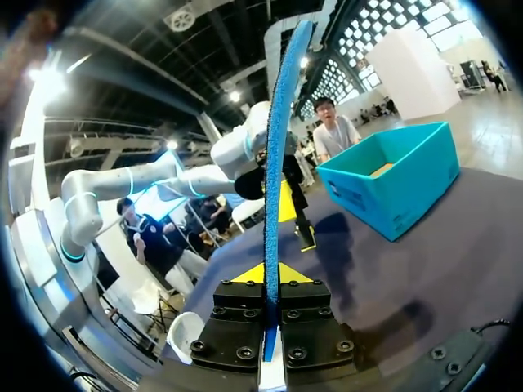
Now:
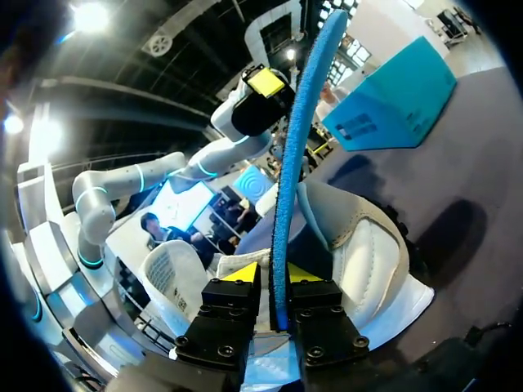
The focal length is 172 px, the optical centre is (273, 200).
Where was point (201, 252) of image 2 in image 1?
[172, 246]
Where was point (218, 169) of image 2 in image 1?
[207, 192]
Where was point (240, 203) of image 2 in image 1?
[217, 199]
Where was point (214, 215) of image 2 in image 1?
[188, 206]
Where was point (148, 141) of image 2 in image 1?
[142, 114]
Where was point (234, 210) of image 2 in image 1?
[211, 205]
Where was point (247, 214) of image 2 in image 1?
[222, 212]
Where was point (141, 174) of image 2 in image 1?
[132, 180]
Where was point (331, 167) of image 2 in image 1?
[315, 211]
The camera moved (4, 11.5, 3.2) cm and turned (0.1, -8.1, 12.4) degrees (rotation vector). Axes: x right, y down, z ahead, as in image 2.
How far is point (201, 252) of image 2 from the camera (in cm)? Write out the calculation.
In image 1: (172, 246)
Lens distortion: too large to triangulate
Depth ≈ 167.4 cm
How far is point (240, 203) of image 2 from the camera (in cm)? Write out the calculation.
In image 1: (217, 199)
Lens distortion: small
Without the rotation = (217, 199) rotated by (-0.1, 8.1, -12.4) degrees = (244, 208)
Parallax in y = 208 - 203 = 5 px, too small to triangulate
Depth ≈ 427.2 cm
